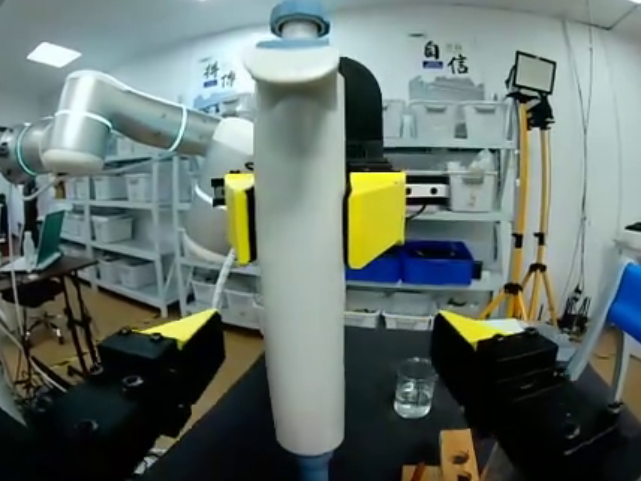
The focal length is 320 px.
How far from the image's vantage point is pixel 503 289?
157.5 cm

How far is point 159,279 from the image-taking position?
236.8 centimetres

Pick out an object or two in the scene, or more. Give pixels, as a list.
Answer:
- pipette (301, 274)
- beaker (414, 387)

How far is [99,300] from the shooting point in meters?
2.57

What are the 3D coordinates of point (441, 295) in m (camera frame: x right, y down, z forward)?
(0.850, 0.410, 2.115)

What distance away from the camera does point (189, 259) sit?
2.28m

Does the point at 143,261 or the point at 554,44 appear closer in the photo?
the point at 554,44

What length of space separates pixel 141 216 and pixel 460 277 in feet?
10.04

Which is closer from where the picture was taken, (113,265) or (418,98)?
(418,98)

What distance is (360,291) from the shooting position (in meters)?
2.22

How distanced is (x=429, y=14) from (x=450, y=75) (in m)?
0.58

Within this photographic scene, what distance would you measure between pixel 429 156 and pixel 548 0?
1.75 meters

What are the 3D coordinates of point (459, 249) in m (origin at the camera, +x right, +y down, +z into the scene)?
(0.954, 0.079, 2.040)

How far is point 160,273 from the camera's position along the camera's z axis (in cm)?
236.4

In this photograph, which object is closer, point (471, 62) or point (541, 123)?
point (541, 123)

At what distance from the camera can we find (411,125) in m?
1.79

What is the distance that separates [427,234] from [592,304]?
1695mm

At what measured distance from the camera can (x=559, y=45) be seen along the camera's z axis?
5.515ft
